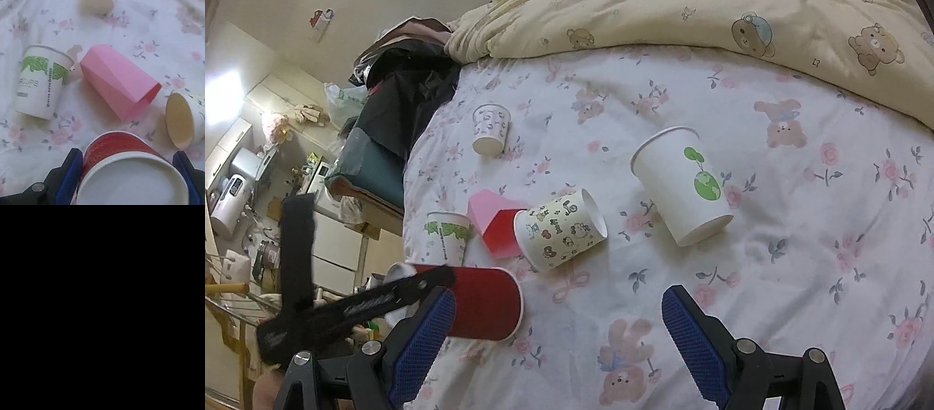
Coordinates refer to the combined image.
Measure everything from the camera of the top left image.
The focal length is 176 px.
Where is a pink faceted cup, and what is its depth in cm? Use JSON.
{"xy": [118, 83], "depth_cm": 19.0}
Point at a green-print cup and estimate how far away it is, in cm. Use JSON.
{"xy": [41, 83], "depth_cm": 18.0}
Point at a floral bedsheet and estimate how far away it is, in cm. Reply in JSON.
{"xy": [155, 26], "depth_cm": 29.5}
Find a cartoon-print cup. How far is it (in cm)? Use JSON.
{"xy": [200, 120], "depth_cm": 17.6}
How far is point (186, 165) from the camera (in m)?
0.096
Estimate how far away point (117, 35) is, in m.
0.279
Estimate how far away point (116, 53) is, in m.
0.213
